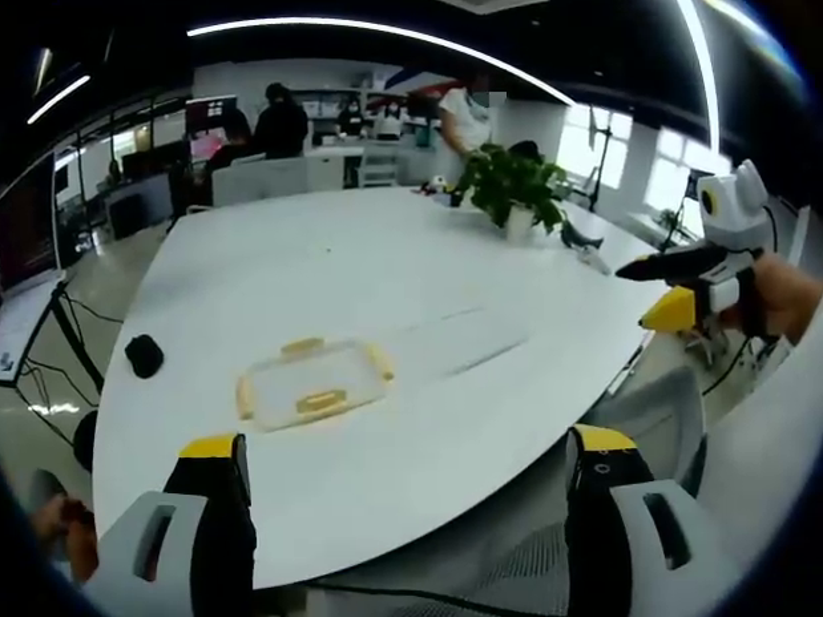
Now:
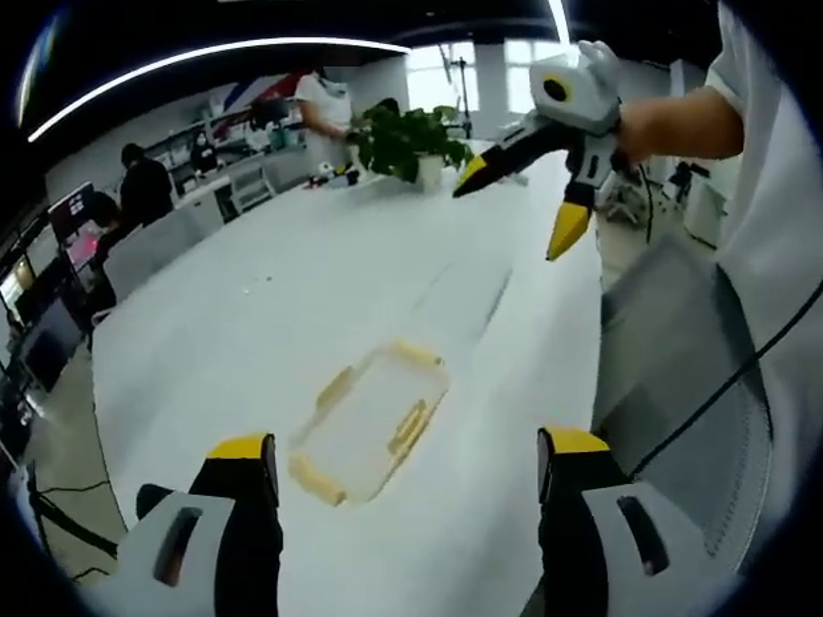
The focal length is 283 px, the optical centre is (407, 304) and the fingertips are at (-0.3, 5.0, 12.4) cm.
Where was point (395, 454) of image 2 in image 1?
[301, 413]
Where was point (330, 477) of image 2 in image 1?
[251, 400]
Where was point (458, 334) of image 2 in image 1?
[428, 366]
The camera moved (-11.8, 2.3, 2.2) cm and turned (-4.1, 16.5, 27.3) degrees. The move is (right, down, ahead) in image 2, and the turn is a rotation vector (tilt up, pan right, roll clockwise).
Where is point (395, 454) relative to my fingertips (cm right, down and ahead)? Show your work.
Match in image 1: (301, 413)
Lens distortion: significant, but it mostly cancels in the depth
Corrected for the turn = (301, 413) rotated by (4.1, -16.5, -27.3) degrees = (271, 463)
Disparity in x = 271 - 395 = -124 px
Pixels from centre = 271 - 407 = -136 px
Depth = (focal length * move right - pixels from centre * move ahead) / disparity = (283 * (-11.8) - (-136) * 2.2) / (-124) = (-3339.4 - (-299.2)) / (-124) = -3040.2 / (-124) = 24.5 cm
Right of the camera: about -1.2 cm
Down from the camera: about 14.4 cm
Offset = (right, down, depth) - fingertips = (-1.2, 14.4, 24.5) - (-0.3, 5.0, 12.4) = (-0.9, 9.4, 12.1) cm
If I closed now, would that point be between the fingertips? no
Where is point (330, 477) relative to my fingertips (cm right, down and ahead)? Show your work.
Match in image 1: (251, 400)
Lens distortion: significant, but it mostly cancels in the depth
Corrected for the turn = (251, 400) rotated by (4.1, -16.5, -27.3) degrees = (207, 486)
Disparity in x = 207 - 330 = -123 px
Pixels from centre = 207 - 407 = -200 px
Depth = (focal length * move right - pixels from centre * move ahead) / disparity = (283 * (-11.8) - (-200) * 2.2) / (-123) = (-3339.4 - (-440)) / (-123) = -2899.4 / (-123) = 23.6 cm
Right of the camera: about -7.7 cm
Down from the camera: about 17.2 cm
Offset = (right, down, depth) - fingertips = (-7.7, 17.2, 23.6) - (-0.3, 5.0, 12.4) = (-7.4, 12.2, 11.2) cm
If I closed now, would that point be between the fingertips? no
